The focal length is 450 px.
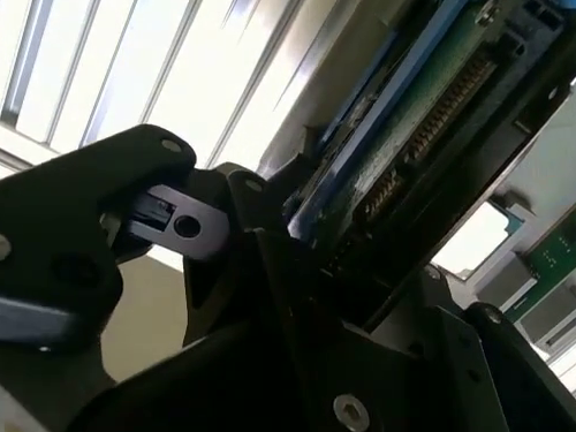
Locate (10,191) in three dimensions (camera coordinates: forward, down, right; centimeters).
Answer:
(7.6, -0.4, -4.4)

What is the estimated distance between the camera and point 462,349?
0.284 feet

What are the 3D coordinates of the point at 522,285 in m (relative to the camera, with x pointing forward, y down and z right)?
(0.235, 0.037, 0.126)

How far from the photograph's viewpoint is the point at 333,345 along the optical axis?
74 mm

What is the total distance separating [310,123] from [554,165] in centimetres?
12.7

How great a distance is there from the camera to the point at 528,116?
0.086 meters

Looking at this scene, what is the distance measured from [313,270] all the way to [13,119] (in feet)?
0.743

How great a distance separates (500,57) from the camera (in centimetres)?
8.6

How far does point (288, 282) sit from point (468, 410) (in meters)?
0.037

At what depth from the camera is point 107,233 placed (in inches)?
3.37

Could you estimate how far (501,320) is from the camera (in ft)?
0.357

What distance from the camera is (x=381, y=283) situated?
10.2 cm

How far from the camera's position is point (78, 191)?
8.2cm

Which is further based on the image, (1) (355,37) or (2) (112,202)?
(1) (355,37)

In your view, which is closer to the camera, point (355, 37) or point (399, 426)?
point (399, 426)

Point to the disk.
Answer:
[410,123]

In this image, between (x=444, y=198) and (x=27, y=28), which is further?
(x=27, y=28)

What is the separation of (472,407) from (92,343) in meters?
0.061
